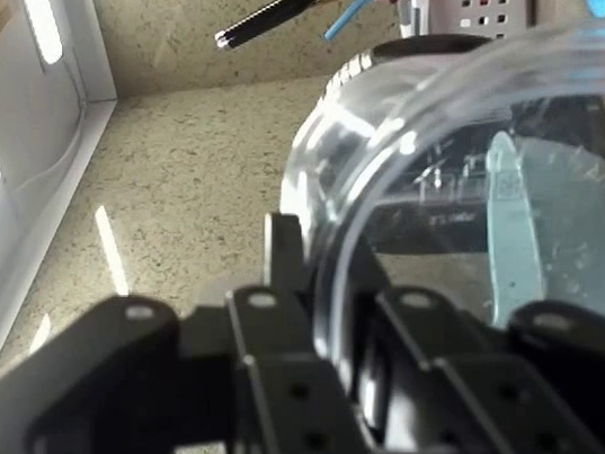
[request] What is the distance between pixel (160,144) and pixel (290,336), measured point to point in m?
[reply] Best guess: 1.030 m.
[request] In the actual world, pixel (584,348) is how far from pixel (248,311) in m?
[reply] About 0.047 m.
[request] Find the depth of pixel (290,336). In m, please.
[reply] 0.121 m.
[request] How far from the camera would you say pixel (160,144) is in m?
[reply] That's 1.124 m.
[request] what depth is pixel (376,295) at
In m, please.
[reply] Depth: 0.141 m.
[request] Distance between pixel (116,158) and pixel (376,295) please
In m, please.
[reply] ~1.010 m
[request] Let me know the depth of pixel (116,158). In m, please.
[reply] Around 1.109 m.
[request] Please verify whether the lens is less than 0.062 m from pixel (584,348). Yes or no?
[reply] no
